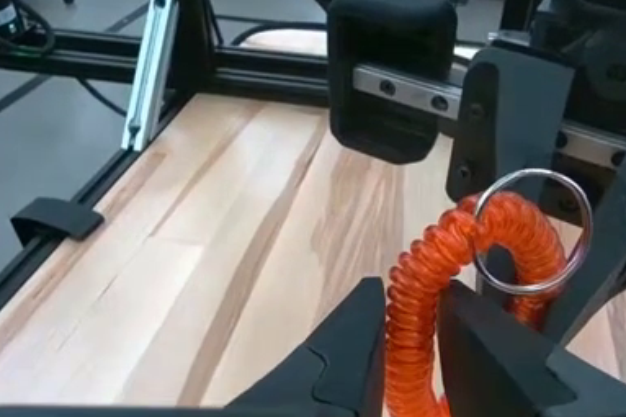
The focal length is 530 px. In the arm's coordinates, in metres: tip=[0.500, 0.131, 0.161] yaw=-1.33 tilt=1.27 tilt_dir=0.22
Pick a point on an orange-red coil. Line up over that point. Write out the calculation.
Orange-red coil: pixel (512, 226)
Going straight down, the gripper lands at: (411, 297)
Error right in the picture ≈ 0.019 m
Error up in the picture ≈ 0.005 m
Picture right, in the arm's axes = (cos(yaw), sin(yaw)) = (cos(-1.33), sin(-1.33)) = (0.238, -0.971)
Picture up, in the arm's axes = (-sin(yaw), cos(yaw)) = (0.971, 0.238)
Move = error right × picture right + error up × picture up = 0.019 × (0.238, -0.971) + 0.005 × (0.971, 0.238) = (0.009, -0.017) m
Target = tip + move = (0.500, 0.131) + (0.009, -0.017) = (0.509, 0.114) m
Distance to move = √(0.009² + (-0.017)²) = 0.019 m
Lined up already (within 0.02 m)? 0.019 < 0.02, so yes
